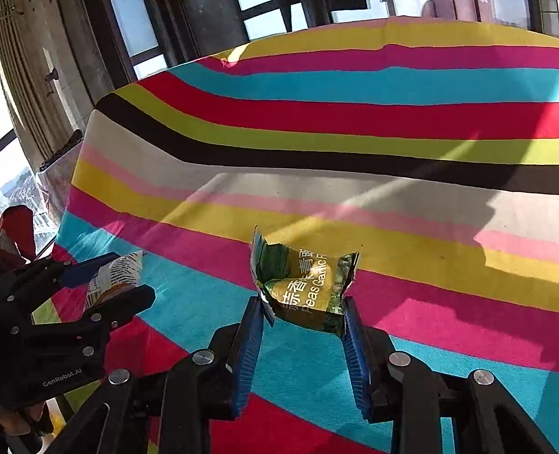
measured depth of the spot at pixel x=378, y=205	238 millimeters
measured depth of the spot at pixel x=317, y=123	394 millimeters
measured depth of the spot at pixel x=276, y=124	424 millimeters
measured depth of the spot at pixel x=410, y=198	233 millimeters
